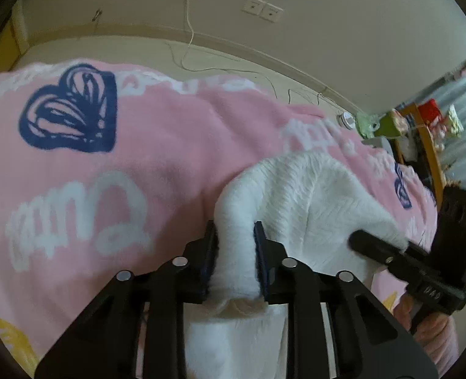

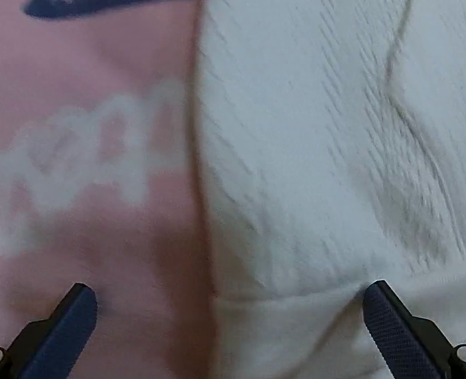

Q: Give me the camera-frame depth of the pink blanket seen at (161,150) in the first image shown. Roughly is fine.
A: Around 137 millimetres.
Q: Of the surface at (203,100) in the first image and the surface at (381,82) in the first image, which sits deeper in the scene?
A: The surface at (381,82) in the first image.
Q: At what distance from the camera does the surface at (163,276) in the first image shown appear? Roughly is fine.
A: Around 72 millimetres.
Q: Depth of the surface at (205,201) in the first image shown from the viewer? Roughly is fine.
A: Around 137 millimetres.
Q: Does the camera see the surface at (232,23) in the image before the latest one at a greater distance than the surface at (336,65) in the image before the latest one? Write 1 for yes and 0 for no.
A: 0
